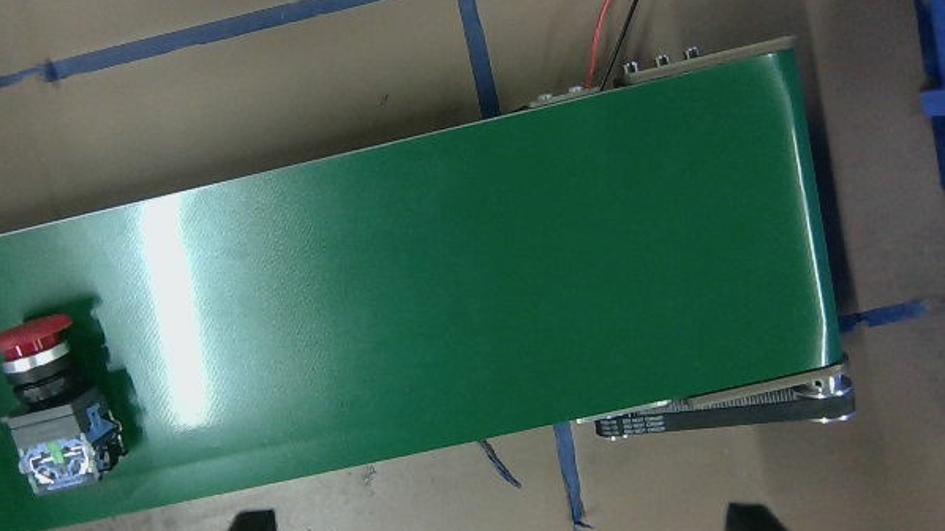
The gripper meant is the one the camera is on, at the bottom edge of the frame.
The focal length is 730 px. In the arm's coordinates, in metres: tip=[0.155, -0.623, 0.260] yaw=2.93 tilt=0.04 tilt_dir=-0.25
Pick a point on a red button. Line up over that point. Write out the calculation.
Red button: pixel (33, 337)
Going straight down, the gripper lands at: (484, 344)
Gap right in the picture: about -0.209 m
Gap up in the picture: about 0.009 m
Picture right, in the arm's axes = (cos(yaw), sin(yaw)) = (cos(2.93), sin(2.93)) = (-0.978, 0.210)
Picture up, in the arm's axes = (-sin(yaw), cos(yaw)) = (-0.210, -0.978)
Move = gap right * picture right + gap up * picture up = -0.209 * (-0.978, 0.210) + 0.009 * (-0.210, -0.978) = (0.203, -0.053) m
Goal = tip + move = (0.155, -0.623) + (0.203, -0.053) = (0.358, -0.676) m
Distance to move = sqrt(0.203^2 + (-0.053)^2) = 0.210 m
Lined up before moving (within 0.02 m)? 0.210 >= 0.02, so no
